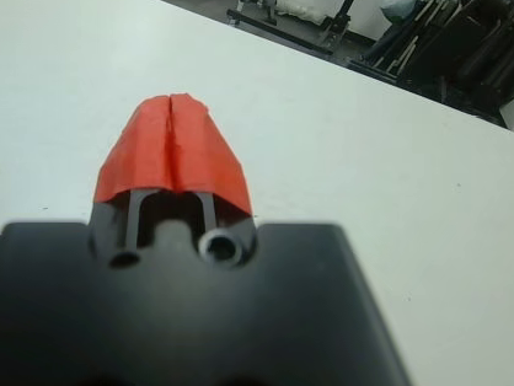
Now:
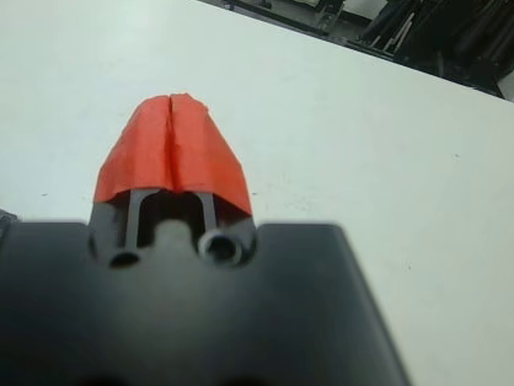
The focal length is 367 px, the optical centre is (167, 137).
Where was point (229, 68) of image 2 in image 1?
[234, 85]
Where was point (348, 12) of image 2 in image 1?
[353, 33]
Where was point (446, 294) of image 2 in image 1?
[445, 326]
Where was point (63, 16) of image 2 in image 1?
[71, 27]
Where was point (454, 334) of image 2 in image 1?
[451, 368]
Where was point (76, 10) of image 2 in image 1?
[85, 21]
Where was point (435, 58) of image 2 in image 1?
[439, 82]
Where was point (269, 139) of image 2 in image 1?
[272, 159]
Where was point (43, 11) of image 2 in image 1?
[52, 21]
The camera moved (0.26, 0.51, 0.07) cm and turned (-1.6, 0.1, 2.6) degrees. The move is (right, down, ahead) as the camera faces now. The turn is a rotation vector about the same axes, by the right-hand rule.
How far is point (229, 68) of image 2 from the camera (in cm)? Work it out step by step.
Match in image 1: (234, 85)
Lens distortion: small
With the camera's turn undone = (234, 85) rotated by (1.6, -0.1, -2.6) degrees = (231, 72)
Disparity in y = 72 − 68 = 4 px, too small to triangulate
Depth ≈ 44.6 cm
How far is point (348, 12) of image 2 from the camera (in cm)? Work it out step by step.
Match in image 1: (353, 33)
Lens distortion: small
With the camera's turn undone = (353, 33) rotated by (1.6, -0.1, -2.6) degrees = (349, 14)
Disparity in y = 14 − 12 = 2 px, too small to triangulate
Depth ≈ 312.6 cm
